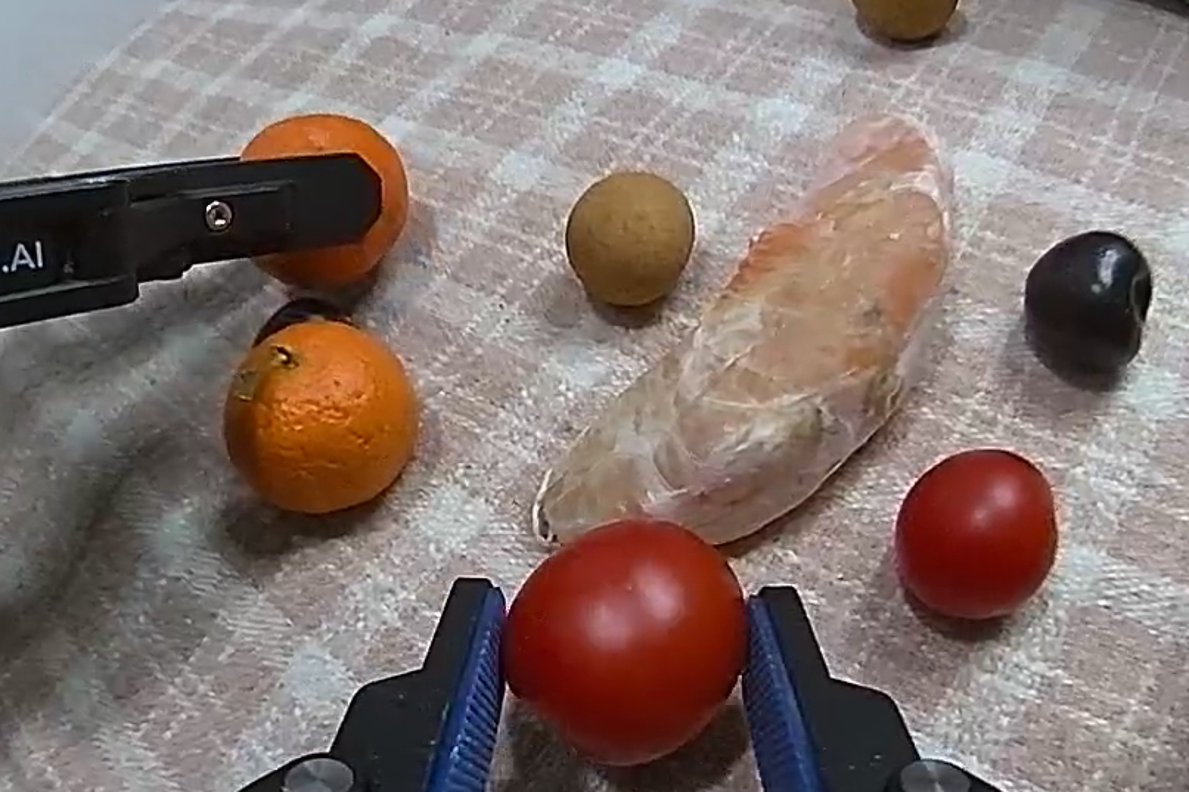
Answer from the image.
> Imagine looking back at the camera from the far side of the scene. Would the small tomato at pixel x=974, y=534 be on your right or left compared to the large red tomato at pixel x=627, y=637?
A. left B. right
A
> If the aim is to nudge the dark plum so it ends up nearer the large red tomato at pixel x=627, y=637, should the gripper contact the dark plum on its right or left side from the camera's perspective?
A. right B. left
A
> Suppose the picture is spun 180°: on which side of the peeled pomelo segment does the dark plum land, left or right?
A. right B. left
B
> Is the small tomato at pixel x=974, y=534 neither right of the centre nor in the exact middle of the photo?
A. no B. yes
A
